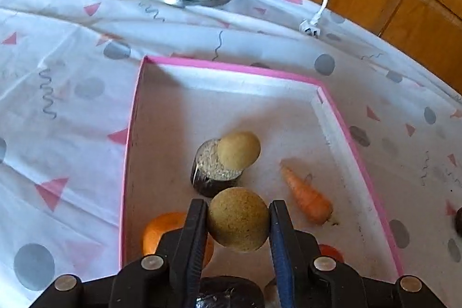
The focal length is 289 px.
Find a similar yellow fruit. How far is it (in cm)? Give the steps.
Pixel: (239, 149)
Edges: (216, 152), (260, 152)
Apparent size = 260 - 216 = 44 px
Real size ≈ 2.8 cm
Depth = focal length · real size / apparent size = 289 · 2.8 / 44 = 18.4 cm
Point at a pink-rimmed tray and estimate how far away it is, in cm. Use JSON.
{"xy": [224, 69], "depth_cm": 26.9}
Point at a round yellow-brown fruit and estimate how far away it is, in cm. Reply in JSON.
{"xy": [237, 223], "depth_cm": 10.5}
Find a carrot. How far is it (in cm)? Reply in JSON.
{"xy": [307, 195], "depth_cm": 20.9}
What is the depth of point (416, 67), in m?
0.486
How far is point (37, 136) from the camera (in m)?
0.190
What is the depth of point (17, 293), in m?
0.118
